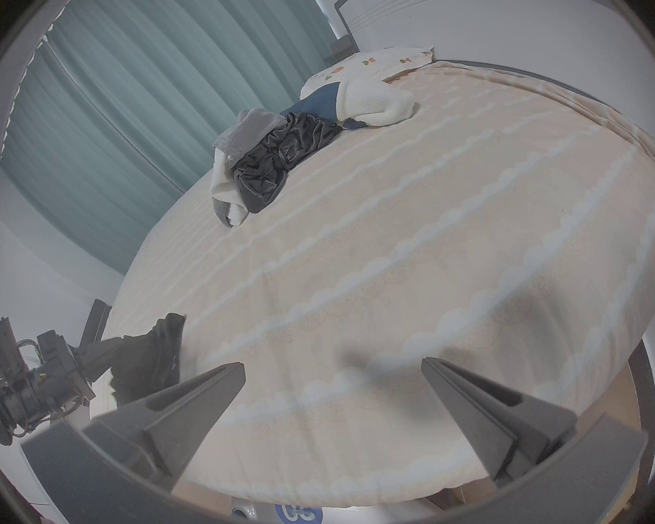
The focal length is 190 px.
Is the spot at pixel <201, 112> at less than 60 cm from the camera? Write 1 for yes and 0 for no.
0

Depth to the spot at pixel <402, 315>, please.
13.6 cm

Distance of the spot at pixel <402, 315> relative to the spot at pixel <396, 201>?
12.4 cm

So how far away from us is the spot at pixel <248, 272> in this picture?
25.5 cm

Kindly provide the distance between the spot at pixel <396, 197> and the spot at pixel <490, 347>.
16.7 cm

Between the spot at pixel <400, 368> and the spot at pixel <201, 112>, what's the distance?
178.5 cm

